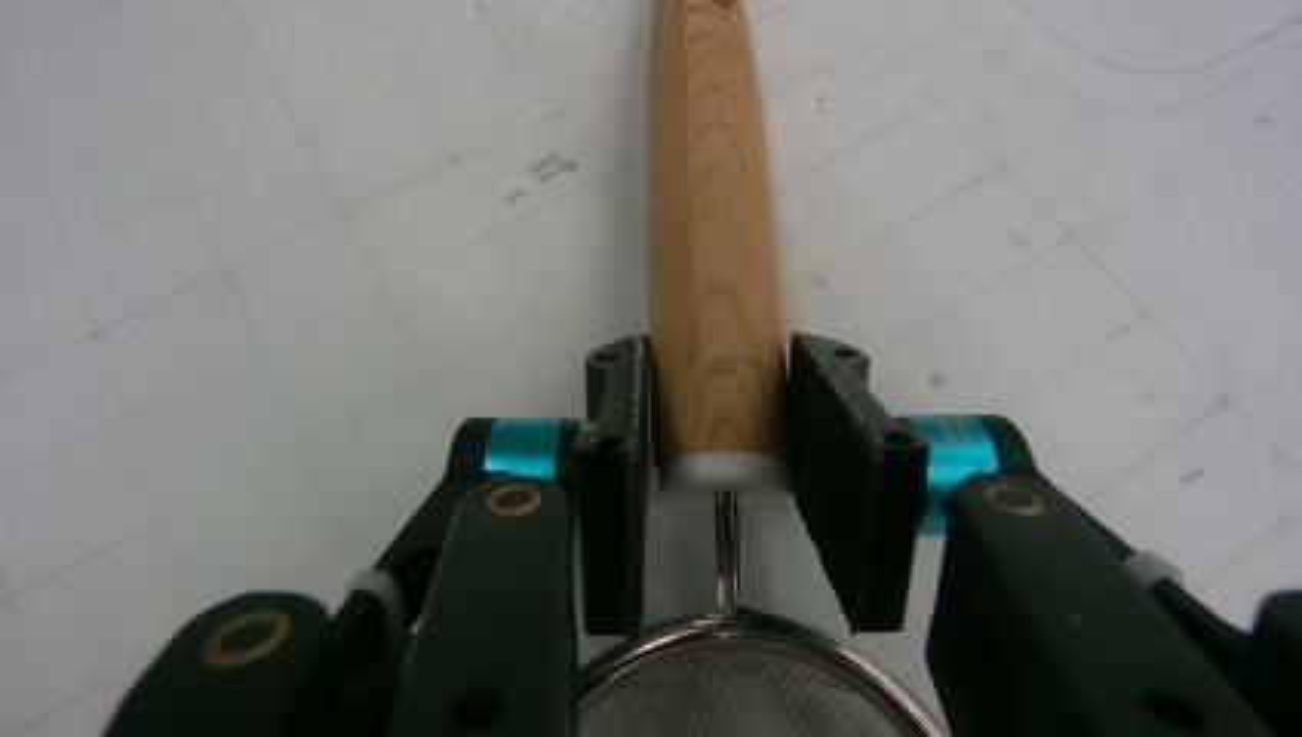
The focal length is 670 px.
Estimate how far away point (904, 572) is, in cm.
7.0
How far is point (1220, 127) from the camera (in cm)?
13.8
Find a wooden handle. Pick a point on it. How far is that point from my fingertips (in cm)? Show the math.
Where the fingertips would meet: pixel (703, 406), depth ≈ 11.2 cm
Wooden handle: pixel (717, 308), depth ≈ 9.4 cm
Ahead = object depth - fingertip depth = 9.4 - 11.2 = -1.8 cm
Right of the fingertips ≈ 0.1 cm
Down from the fingertips ≈ -1.5 cm
Total distance = sqrt(ahead^2 + right^2 + down^2) = sqrt((-1.8)^2 + 0.1^2 + (-1.5)^2) = 2.3 cm
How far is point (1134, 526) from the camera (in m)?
0.108
